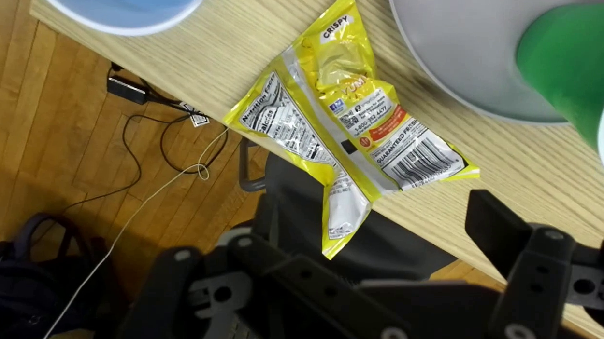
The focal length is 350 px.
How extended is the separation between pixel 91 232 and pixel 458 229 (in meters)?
1.431

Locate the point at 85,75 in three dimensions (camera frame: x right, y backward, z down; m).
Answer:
(-0.653, -1.076, -0.283)

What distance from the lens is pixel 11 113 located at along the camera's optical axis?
1.158m

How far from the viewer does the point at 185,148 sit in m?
1.166

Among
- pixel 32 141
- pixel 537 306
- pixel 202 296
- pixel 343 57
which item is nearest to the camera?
pixel 537 306

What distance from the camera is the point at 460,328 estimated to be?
8.2cm

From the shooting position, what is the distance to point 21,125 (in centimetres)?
117.6

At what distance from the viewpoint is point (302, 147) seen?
0.793 feet

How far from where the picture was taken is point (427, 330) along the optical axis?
82 millimetres

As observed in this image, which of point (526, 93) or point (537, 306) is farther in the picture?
point (526, 93)

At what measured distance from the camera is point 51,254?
1.456 meters

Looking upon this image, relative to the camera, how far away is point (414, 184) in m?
0.224

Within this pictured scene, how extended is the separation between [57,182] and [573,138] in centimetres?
147.4

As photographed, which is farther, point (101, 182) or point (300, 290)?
point (101, 182)

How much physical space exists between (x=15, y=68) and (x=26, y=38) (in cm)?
11.1

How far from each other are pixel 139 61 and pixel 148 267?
1.342 meters

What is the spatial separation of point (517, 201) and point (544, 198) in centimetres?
2.2

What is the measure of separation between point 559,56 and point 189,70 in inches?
9.78

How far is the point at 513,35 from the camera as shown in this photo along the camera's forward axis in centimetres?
24.0

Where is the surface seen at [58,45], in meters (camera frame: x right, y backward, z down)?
(-0.706, -1.037, -0.361)

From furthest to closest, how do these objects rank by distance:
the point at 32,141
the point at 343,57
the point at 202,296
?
the point at 32,141, the point at 343,57, the point at 202,296

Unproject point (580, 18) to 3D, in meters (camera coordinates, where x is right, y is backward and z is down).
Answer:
(0.160, -0.203, -0.087)

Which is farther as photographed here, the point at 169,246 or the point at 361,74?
the point at 169,246
